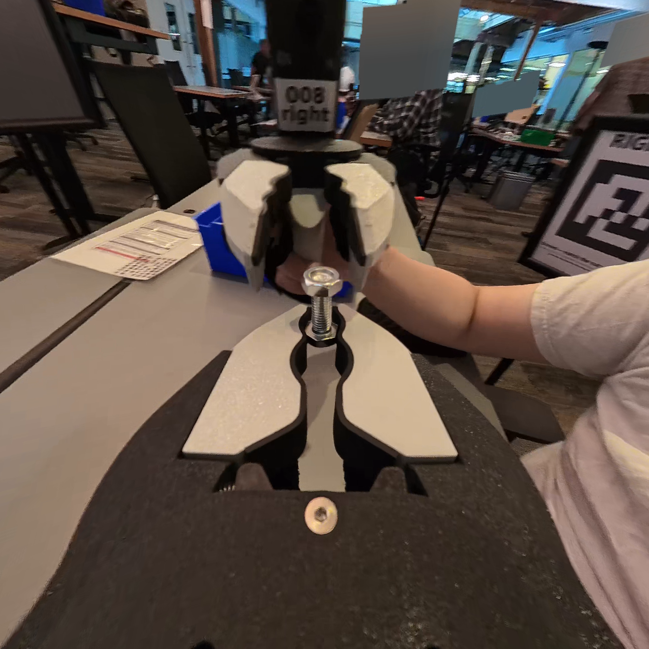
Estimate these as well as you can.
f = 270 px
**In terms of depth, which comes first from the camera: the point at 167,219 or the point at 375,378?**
The point at 375,378.

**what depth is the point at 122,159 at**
3461 mm.

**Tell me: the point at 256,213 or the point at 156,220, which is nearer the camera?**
The point at 256,213.

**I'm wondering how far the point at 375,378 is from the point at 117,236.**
705 mm.

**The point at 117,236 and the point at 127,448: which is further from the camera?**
The point at 117,236.

